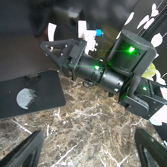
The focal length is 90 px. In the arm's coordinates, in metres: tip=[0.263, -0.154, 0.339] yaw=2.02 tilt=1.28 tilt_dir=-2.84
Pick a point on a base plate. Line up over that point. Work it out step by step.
Base plate: pixel (47, 86)
Going straight down, the gripper lands at: (44, 164)
Error right in the image ≈ -0.069 m, ignoring height (the point only appears right of the landing spot because of the viewpoint)
Error up in the image ≈ 0.275 m
Image right, in the arm's axes = (cos(yaw), sin(yaw)) = (cos(2.02), sin(2.02)) = (-0.434, 0.901)
Image up, in the arm's axes = (-sin(yaw), cos(yaw)) = (-0.901, -0.434)
Move = error right × image right + error up × image up = -0.069 × (-0.434, 0.901) + 0.275 × (-0.901, -0.434) = (-0.218, -0.182) m
New position = tip + move = (0.263, -0.154) + (-0.218, -0.182) = (0.045, -0.336) m
Length of the move = √((-0.218)² + (-0.182)²) = 0.284 m
Lined up already (within 0.02 m)? 0.284 ≥ 0.02, so no
